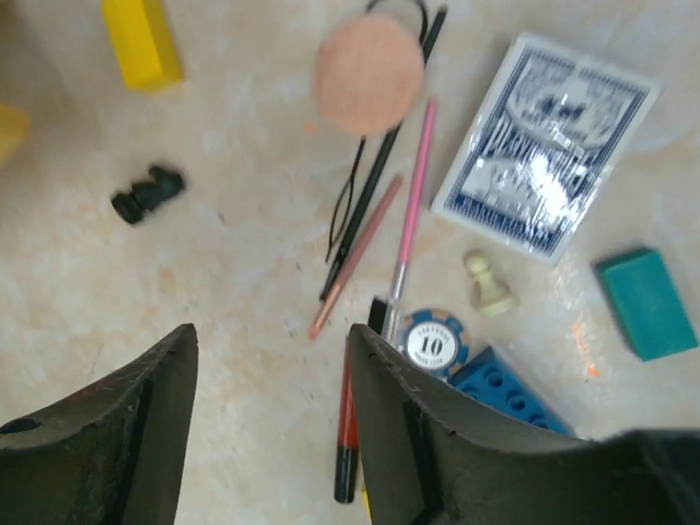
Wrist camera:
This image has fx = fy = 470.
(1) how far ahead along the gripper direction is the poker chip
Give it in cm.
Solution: about 5.7cm
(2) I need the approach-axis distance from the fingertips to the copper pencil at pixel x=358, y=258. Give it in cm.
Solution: about 9.5cm
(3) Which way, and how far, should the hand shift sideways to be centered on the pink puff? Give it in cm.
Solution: right 4.8cm
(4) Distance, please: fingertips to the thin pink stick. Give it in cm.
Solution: about 13.7cm
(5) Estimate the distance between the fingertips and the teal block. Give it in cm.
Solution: about 19.1cm
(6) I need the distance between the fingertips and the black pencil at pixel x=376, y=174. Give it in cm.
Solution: about 13.8cm
